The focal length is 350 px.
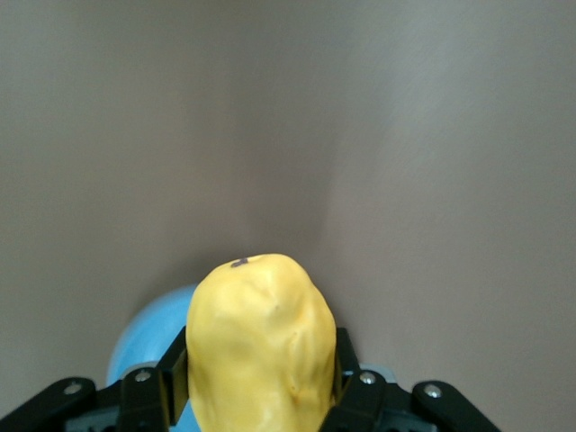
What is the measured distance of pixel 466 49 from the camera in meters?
0.234

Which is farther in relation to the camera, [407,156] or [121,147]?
[121,147]

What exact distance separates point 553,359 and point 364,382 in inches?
8.27

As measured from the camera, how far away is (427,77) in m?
0.239

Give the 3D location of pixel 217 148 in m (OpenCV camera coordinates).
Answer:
(-0.056, -0.053, 0.266)

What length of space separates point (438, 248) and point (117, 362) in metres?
0.275

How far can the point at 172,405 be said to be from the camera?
12.0 centimetres

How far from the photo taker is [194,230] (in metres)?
0.273

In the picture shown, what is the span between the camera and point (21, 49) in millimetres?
285

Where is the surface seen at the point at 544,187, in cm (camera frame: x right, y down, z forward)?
(17.1, -2.0, 23.2)

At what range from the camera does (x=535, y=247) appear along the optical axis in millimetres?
236

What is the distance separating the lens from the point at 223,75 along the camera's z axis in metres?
0.261

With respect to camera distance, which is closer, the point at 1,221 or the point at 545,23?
the point at 545,23

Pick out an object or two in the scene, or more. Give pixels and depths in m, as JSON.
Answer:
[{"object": "yellow potato", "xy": [260, 351], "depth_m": 0.117}]

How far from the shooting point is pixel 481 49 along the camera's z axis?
23.2 centimetres

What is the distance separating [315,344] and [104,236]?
23.4 cm

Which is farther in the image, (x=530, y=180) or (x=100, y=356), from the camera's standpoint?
(x=100, y=356)

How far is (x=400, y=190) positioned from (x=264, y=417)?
0.590 feet
